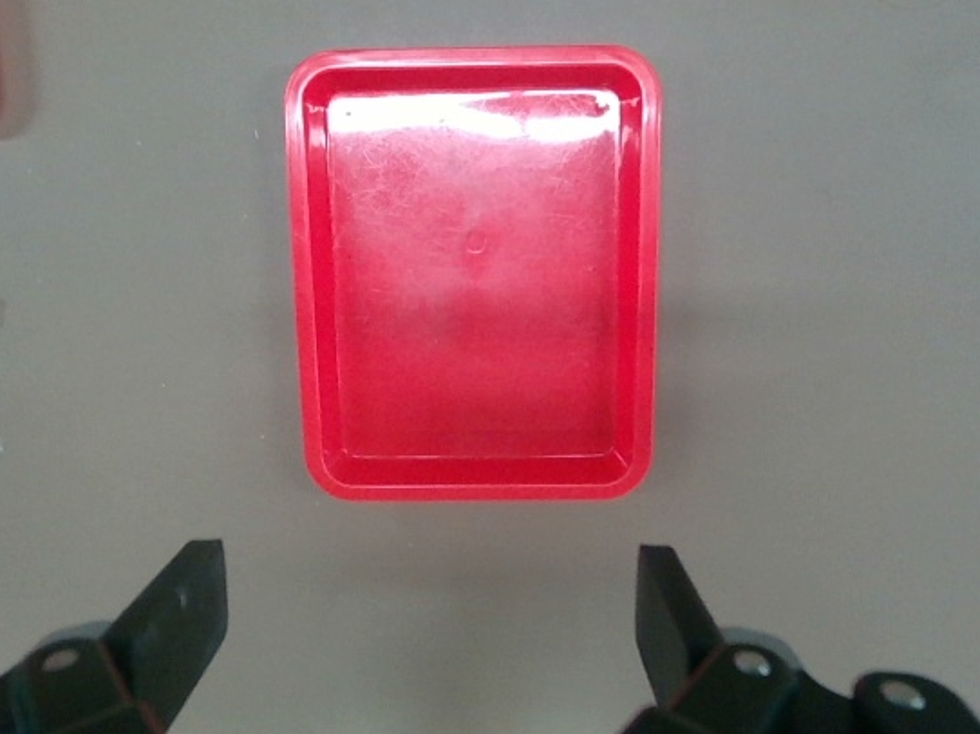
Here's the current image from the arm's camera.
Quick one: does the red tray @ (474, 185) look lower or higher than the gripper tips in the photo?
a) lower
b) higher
b)
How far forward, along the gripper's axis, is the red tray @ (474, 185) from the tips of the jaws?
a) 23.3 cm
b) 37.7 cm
b)
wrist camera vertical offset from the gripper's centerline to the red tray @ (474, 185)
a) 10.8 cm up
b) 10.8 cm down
a)
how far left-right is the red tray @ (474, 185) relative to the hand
0.6 cm right.
